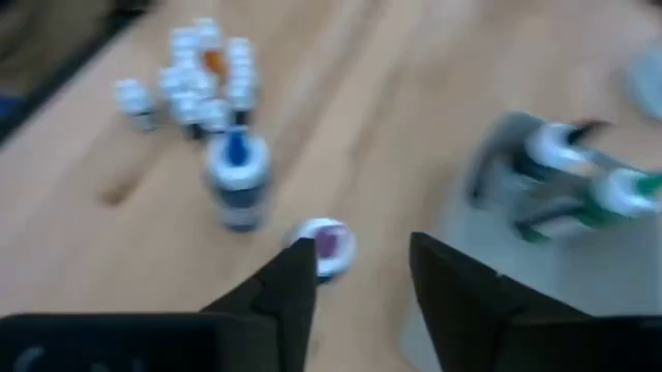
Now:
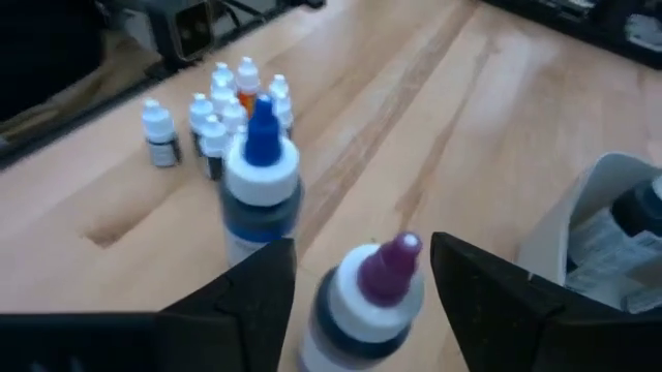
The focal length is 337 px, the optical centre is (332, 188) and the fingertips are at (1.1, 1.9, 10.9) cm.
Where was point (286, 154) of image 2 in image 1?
[255, 156]
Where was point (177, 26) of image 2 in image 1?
out of view
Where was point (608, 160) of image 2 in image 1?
[508, 119]
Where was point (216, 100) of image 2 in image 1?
[184, 68]
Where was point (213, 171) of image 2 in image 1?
[192, 131]
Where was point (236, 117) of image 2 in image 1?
[206, 87]
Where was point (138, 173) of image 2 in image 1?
[123, 136]
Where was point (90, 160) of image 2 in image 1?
[78, 129]
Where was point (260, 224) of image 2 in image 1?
[242, 196]
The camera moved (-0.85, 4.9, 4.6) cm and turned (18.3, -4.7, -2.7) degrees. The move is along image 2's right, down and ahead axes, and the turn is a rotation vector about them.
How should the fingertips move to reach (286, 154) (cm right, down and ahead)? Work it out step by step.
In image 1: (255, 156)
Lens distortion: small
With the camera's turn undone = (255, 156) rotated by (-18.3, 4.7, 2.7) degrees = (282, 262)
Parallax in y = 262 − 154 = 108 px
Pixels from centre = 262 − 188 = 74 px
Depth = (focal length × move down − pixels from centre × move ahead) / parallax = (337 × 4.9 − 74 × 4.6) / 108 = (1651.3 − 340.4) / 108 = 1310.9 / 108 = 12.1 cm
Right of the camera = (x − centre x) × depth / focal length = (286 − 332) × 12.1 / 337 = -1.7 cm
Down from the camera = (y − centre y) × depth / focal length = (154 − 188) × 12.1 / 337 = -1.2 cm
Offset = (right, down, depth) − fingertips = (-1.7, -1.2, 12.1) − (1.1, 1.9, 10.9) = (-2.8, -3.1, 1.2) cm
Between the fingers? no
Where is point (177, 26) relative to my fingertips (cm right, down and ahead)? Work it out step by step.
In image 1: out of view, so can't triangulate
Estimated depth ≈ 26.8 cm
Right of the camera = (x − centre x) × depth / focal length = (177 − 332) × 26.8 / 337 = -12.3 cm
Down from the camera = (y − centre y) × depth / focal length = (26 − 188) × 26.8 / 337 = -12.9 cm
Offset = (right, down, depth) − fingertips = (-12.3, -12.9, 26.8) − (1.1, 1.9, 10.9) = (-13.4, -14.8, 15.9) cm
Between the fingers? no
